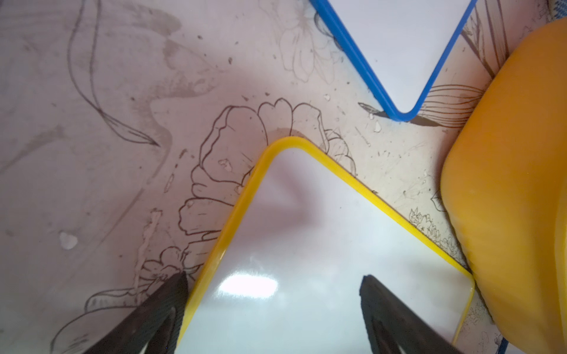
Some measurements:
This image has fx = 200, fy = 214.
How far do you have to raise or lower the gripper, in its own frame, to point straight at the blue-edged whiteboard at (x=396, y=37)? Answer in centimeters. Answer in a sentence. In gripper coordinates, the vertical correction needed to align with the blue-edged whiteboard at (x=396, y=37) is 10.3 centimetres up.
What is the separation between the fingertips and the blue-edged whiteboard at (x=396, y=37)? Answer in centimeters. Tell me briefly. 15.7 centimetres from the fingertips.
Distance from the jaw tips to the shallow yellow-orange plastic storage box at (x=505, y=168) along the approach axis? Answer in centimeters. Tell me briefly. Roughly 5.5 centimetres ahead of the tips.
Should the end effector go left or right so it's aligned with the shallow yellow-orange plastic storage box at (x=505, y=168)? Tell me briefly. Confirmed: right.
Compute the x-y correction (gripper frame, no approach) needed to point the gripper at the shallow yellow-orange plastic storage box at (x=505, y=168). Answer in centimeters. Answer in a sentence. Shift 15.1 centimetres to the right and 3.2 centimetres up.
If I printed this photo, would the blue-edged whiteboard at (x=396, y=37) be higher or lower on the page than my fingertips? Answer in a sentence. In the photo, the blue-edged whiteboard at (x=396, y=37) appears higher than the fingertips.
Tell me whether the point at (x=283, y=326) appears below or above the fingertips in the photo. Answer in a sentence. The point at (x=283, y=326) appears below the fingertips in the photo.
